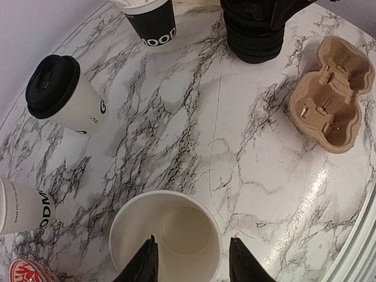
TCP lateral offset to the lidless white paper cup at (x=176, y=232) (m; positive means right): -0.02
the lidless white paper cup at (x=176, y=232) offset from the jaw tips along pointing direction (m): 0.10
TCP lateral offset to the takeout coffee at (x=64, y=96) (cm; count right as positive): -14
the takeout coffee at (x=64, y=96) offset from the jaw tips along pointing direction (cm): 13
